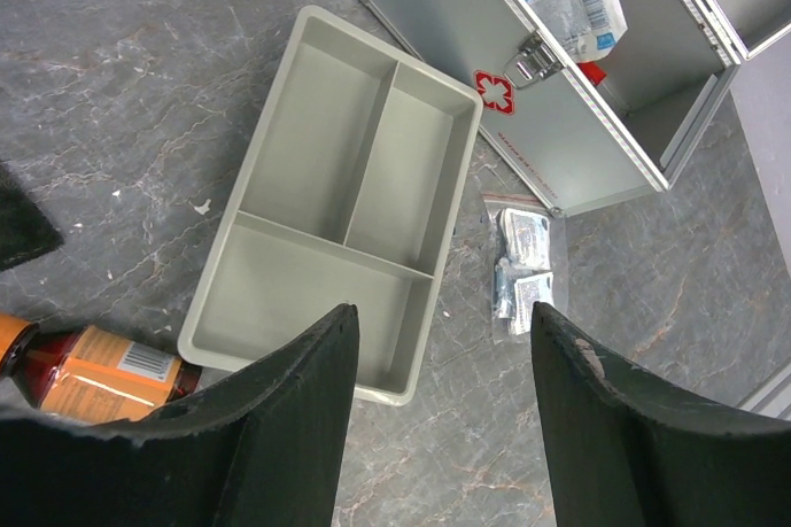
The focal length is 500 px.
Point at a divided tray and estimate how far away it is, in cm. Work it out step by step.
Location: (324, 118)
Opposite edges: (237, 178), (446, 255)
Apparent size = sqrt((446 - 237)^2 + (255 - 178)^2) = 223 px
True size ≈ 14.2 cm
Distance from the camera = focal length * true size / apparent size = 500 * 14.2 / 223 = 31.8 cm
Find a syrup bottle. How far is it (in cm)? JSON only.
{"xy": [82, 372], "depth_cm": 23.5}
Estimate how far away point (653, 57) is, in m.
0.439
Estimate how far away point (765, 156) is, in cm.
61.2
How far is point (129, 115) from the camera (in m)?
0.295
